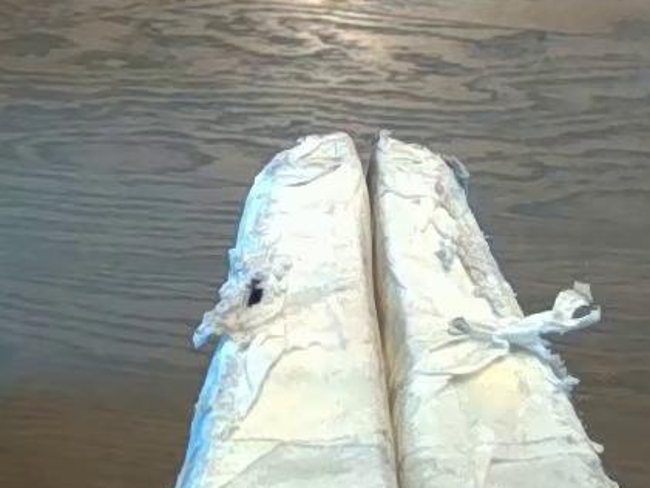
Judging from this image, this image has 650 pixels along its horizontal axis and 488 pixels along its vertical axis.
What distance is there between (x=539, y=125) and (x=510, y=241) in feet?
0.277

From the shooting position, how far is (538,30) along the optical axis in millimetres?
702

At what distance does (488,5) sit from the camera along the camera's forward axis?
2.308ft

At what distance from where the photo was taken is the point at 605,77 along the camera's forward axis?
2.293 feet

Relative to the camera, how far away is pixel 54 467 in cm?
65.0

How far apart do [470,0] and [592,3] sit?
86 millimetres

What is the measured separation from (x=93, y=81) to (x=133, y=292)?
5.95 inches

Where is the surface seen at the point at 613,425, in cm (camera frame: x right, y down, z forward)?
(18.9, 11.9, 66.6)

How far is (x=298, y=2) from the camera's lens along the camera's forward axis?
698 millimetres

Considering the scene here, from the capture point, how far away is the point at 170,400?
659mm

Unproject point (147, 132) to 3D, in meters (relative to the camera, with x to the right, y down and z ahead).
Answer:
(-0.124, -0.078, 0.682)

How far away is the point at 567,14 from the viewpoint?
2.311ft

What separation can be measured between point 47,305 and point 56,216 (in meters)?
0.060

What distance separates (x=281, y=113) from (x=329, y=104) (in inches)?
1.33

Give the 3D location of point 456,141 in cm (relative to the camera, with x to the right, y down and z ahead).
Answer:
(8.8, -7.0, 68.4)

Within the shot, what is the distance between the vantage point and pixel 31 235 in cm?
67.0

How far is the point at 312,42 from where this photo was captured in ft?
2.278
